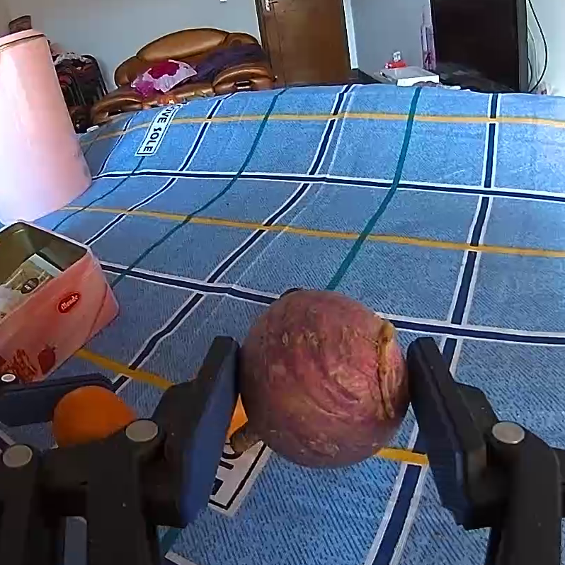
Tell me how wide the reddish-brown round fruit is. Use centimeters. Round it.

approximately 4cm

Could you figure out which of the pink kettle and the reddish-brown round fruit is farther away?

the pink kettle

